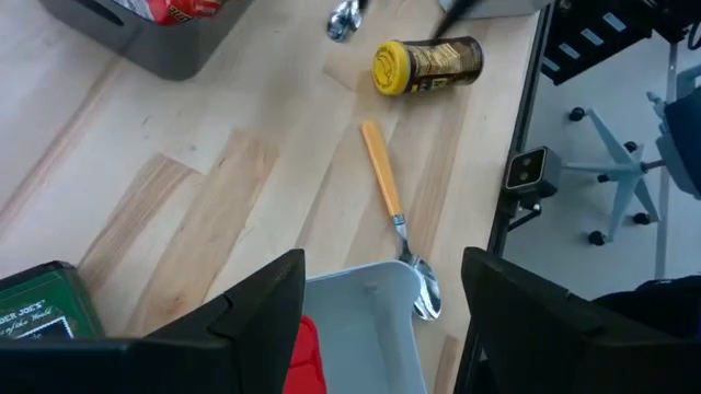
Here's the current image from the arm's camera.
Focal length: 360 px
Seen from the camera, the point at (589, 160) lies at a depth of 174.1 centimetres.
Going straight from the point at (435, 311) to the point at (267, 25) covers 30.3 centimetres.
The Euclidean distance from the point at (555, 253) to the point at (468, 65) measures 144.9 centimetres.
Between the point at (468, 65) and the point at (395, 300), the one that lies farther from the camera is the point at (468, 65).
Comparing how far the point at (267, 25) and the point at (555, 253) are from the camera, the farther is the point at (555, 253).
